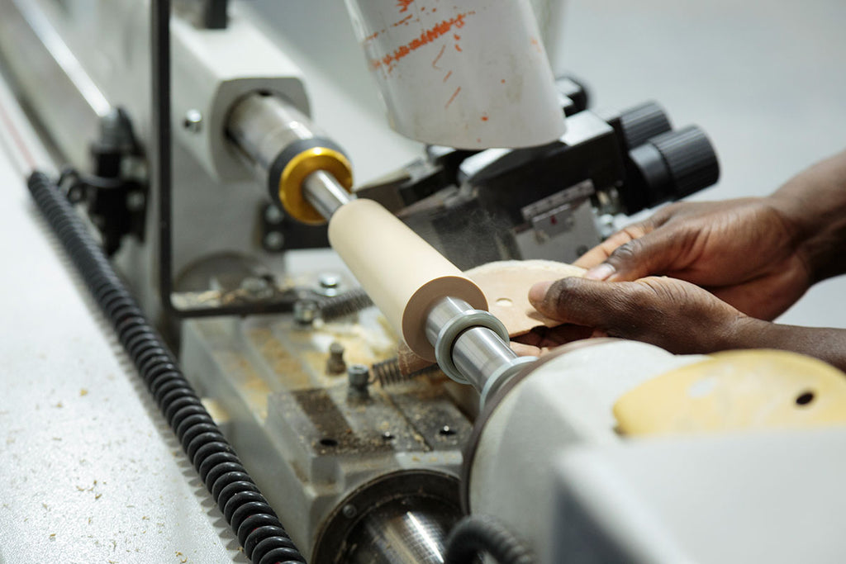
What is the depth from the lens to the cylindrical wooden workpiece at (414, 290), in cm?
108.0
